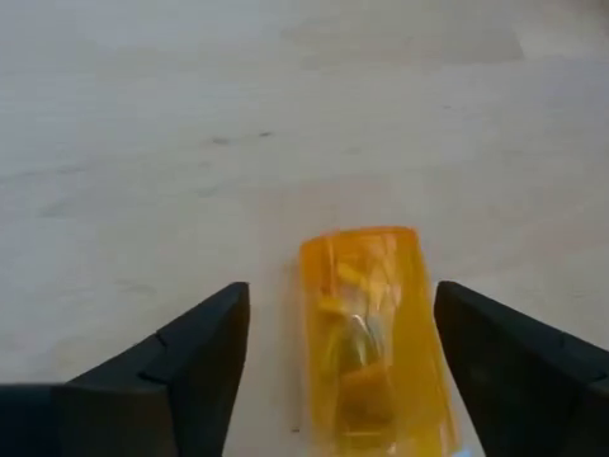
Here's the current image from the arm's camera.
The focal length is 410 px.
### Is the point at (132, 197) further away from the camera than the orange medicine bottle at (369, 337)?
Yes

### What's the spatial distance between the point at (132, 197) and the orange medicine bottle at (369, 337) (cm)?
8.8 centimetres

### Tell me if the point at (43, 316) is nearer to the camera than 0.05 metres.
No

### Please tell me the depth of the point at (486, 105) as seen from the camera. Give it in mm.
Somewhere near 180 millimetres.

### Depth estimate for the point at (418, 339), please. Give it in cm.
The camera is 10.5 centimetres from the point at (418, 339).

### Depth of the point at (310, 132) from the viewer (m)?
Approximately 0.156 metres.

